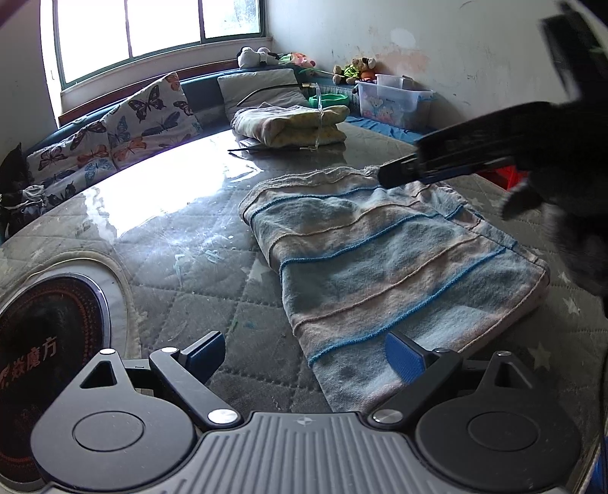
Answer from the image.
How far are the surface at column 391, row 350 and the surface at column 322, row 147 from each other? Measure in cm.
~36.5 centimetres.
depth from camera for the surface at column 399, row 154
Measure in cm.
~40.1 centimetres.
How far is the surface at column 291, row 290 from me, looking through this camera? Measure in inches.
~7.2 inches.
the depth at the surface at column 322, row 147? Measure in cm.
~41.7 centimetres.
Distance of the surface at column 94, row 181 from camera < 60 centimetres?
No.
